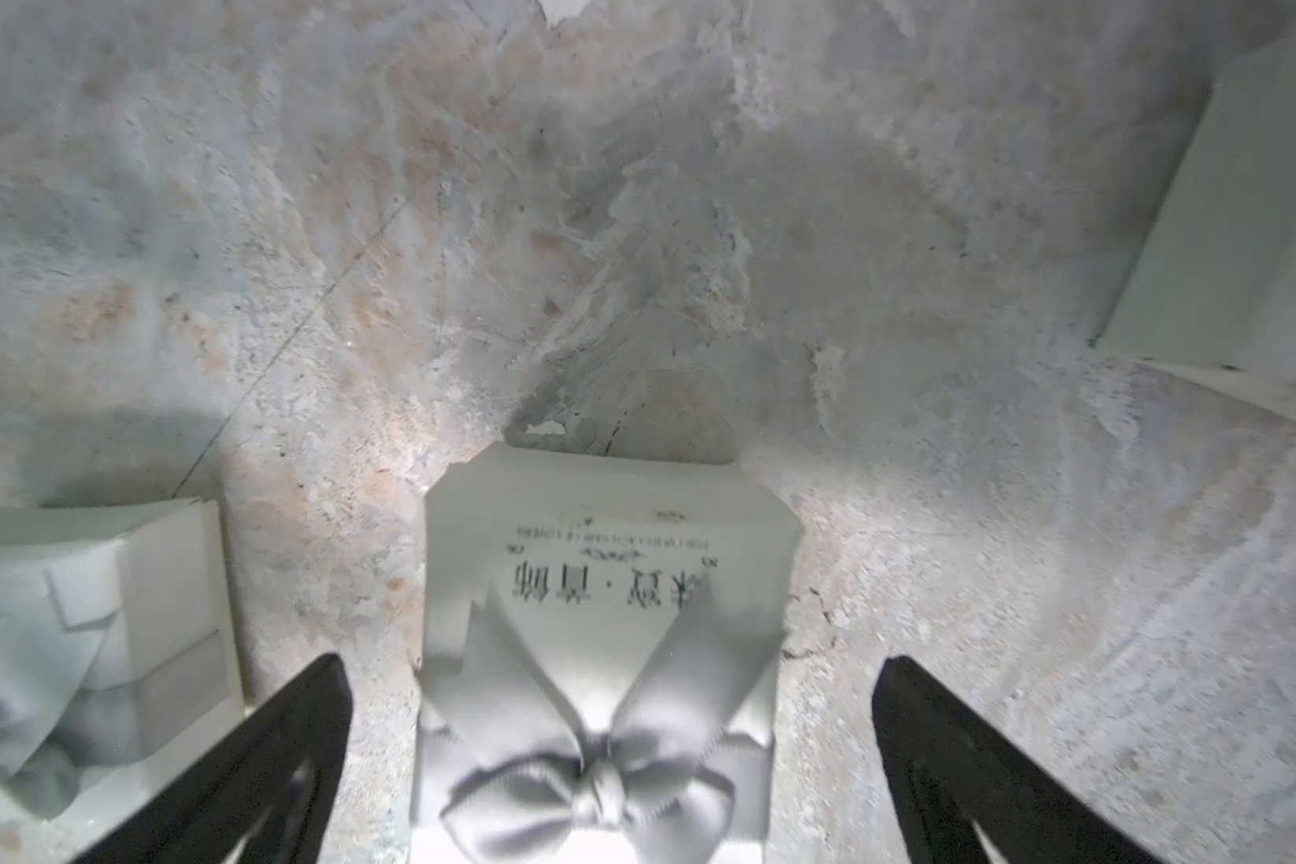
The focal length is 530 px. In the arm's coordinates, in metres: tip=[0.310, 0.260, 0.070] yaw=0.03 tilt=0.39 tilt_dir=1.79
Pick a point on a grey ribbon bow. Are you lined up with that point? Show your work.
Grey ribbon bow: at (647, 780)
Spot straight below the gripper: (611, 668)
Error right in the image: about 0.006 m
Error up in the image: about -0.020 m
Image right, in the arm's axes = (cos(yaw), sin(yaw)) = (cos(0.03), sin(0.03)) = (1.000, 0.030)
Image up, in the arm's axes = (-sin(yaw), cos(yaw)) = (-0.030, 1.000)
Move = error right * image right + error up * image up = 0.006 * (1.000, 0.030) + (-0.020) * (-0.030, 1.000) = (0.007, -0.020) m
Target = tip + move = (0.310, 0.260) + (0.007, -0.020) = (0.317, 0.240) m
Distance to move = sqrt(0.007^2 + (-0.020)^2) = 0.021 m
Lined up (within 0.02 m)? 0.021 >= 0.02, so no
